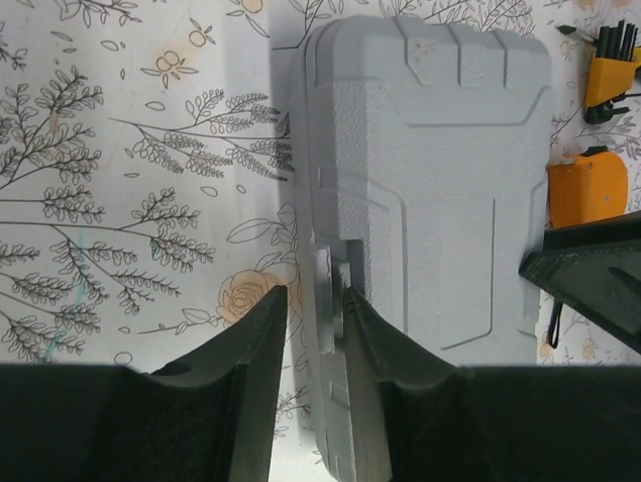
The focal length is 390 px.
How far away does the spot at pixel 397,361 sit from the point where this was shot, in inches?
3.1 in or so.

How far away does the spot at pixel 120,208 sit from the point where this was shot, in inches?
5.8 in or so.

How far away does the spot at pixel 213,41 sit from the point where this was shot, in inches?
6.0 in or so.

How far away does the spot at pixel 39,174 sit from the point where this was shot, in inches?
5.2 in or so.

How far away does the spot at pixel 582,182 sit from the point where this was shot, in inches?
9.6 in or so.

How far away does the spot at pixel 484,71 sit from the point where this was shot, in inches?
5.8 in or so.

